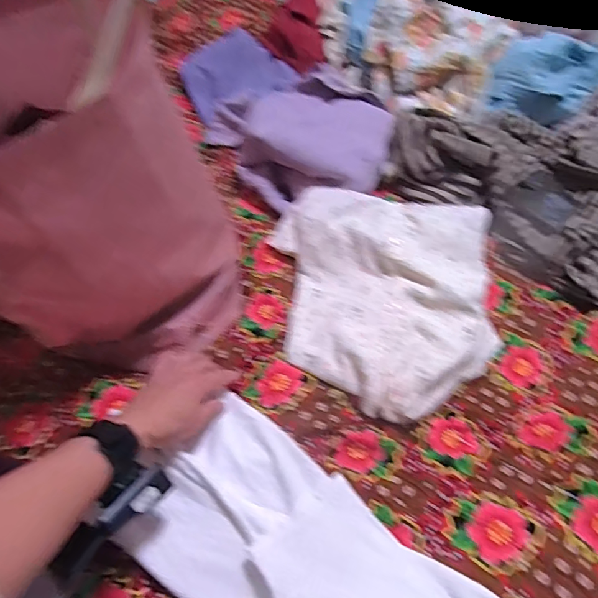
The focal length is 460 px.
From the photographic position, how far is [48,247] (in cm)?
42.9

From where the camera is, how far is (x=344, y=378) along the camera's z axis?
557mm

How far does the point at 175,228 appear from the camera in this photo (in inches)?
19.91

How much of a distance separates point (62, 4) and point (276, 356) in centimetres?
47.3

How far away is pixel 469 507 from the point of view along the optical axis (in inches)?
19.60

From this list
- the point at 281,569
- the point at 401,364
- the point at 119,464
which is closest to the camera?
the point at 119,464

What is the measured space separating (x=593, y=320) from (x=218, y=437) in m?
0.500

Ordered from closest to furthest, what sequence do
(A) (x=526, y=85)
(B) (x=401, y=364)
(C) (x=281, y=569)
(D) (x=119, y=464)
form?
(D) (x=119, y=464)
(C) (x=281, y=569)
(B) (x=401, y=364)
(A) (x=526, y=85)

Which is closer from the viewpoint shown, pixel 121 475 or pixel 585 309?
pixel 121 475

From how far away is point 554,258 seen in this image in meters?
0.633

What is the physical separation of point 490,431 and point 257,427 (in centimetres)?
27.8

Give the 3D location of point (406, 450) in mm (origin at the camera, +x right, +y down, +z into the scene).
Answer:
(127, 180, 545)

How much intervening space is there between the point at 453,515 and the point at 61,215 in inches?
19.27

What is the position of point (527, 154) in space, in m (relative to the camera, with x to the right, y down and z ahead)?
(0.349, -0.221, 0.705)

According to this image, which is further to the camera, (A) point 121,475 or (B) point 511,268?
(B) point 511,268

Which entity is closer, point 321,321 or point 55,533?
point 55,533

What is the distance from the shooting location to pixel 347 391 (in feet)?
1.830

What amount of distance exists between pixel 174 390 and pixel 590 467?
45.5 centimetres

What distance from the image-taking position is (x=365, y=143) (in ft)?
2.352

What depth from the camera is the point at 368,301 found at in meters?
0.585

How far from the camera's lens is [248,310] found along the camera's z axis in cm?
63.1

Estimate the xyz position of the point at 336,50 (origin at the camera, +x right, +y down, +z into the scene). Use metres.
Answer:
(0.067, -0.443, 0.823)

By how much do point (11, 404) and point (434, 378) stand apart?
517 mm
